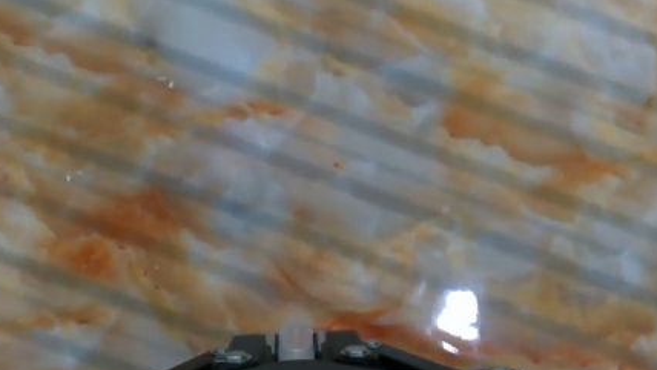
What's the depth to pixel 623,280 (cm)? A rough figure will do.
46 cm or so.
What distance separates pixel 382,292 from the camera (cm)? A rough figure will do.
45 cm, roughly.
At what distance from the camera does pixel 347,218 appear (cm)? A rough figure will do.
45 cm, roughly.
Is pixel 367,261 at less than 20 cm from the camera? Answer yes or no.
No.
